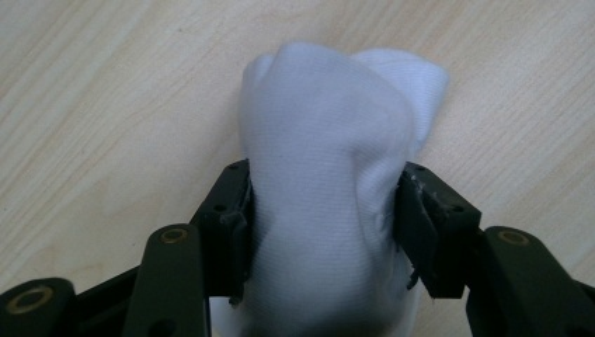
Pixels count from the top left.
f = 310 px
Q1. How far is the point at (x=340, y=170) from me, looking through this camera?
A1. roughly 8.1 centimeters

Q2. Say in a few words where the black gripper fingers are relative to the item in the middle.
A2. On either side of it

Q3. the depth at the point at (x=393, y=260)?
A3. roughly 9.1 centimeters

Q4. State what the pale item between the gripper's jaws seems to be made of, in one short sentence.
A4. It seems to be made of soft, finely ribbed knit fabric.

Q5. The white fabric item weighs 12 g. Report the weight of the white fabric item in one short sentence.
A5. The white fabric item weighs 12 g.

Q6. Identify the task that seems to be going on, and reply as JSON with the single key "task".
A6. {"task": "grasping a bundled white cloth item"}

